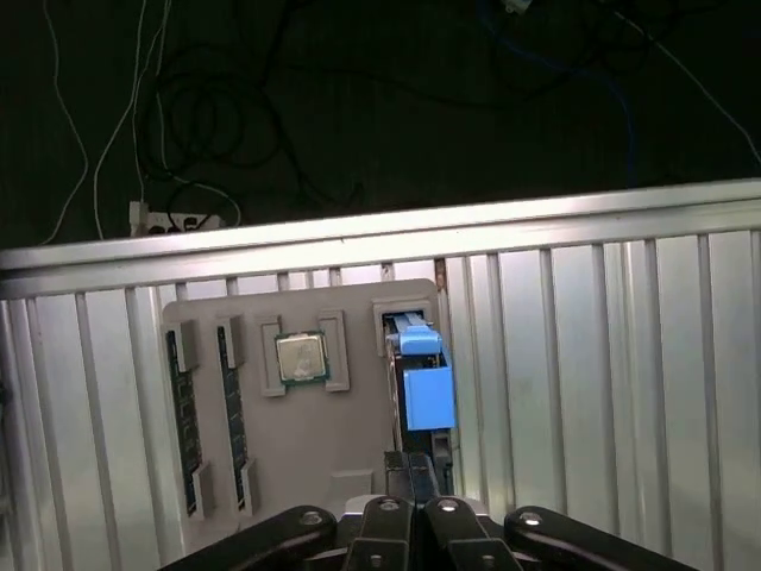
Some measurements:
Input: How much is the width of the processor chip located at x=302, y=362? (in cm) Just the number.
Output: 3.5
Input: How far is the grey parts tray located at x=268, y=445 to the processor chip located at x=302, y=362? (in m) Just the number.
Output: 0.076
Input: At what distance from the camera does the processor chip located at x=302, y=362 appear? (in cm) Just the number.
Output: 34.3
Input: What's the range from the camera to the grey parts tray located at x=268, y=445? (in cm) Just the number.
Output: 36.1
